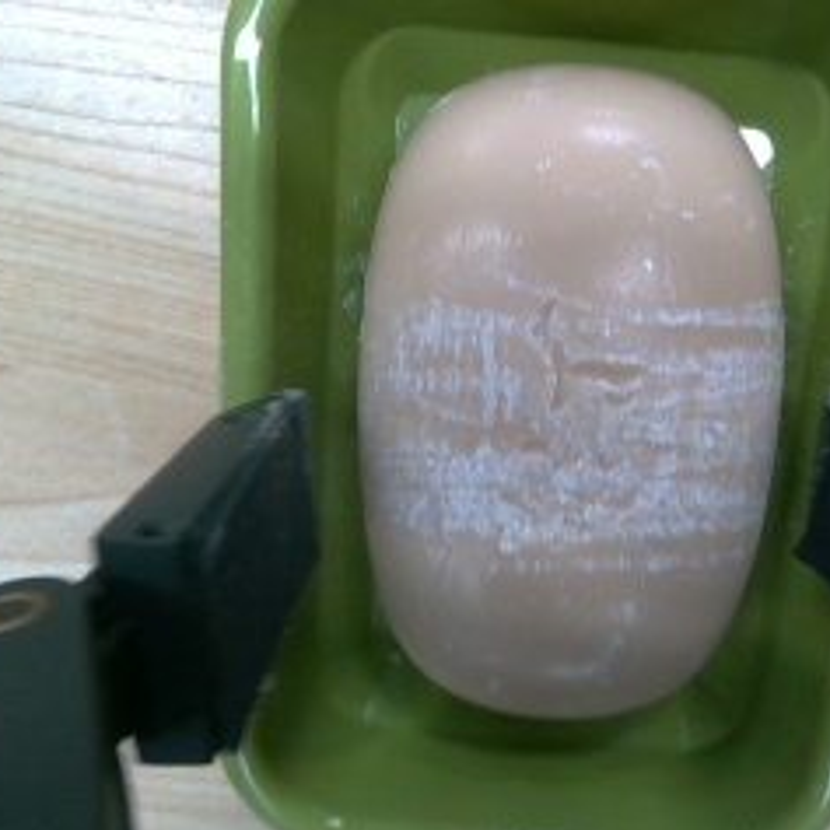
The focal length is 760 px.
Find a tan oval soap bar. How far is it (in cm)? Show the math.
Pixel: (576, 355)
Edge pixels: (363, 383), (776, 400)
Apparent span = sqrt((776 - 363)^2 + (400 - 383)^2) = 413 px
Actual span: about 4.5 cm
Depth = focal length * actual span / apparent span = 760 * 4.5 / 413 = 8.3 cm
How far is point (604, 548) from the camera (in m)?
0.082
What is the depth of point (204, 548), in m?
0.065
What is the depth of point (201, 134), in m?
0.126
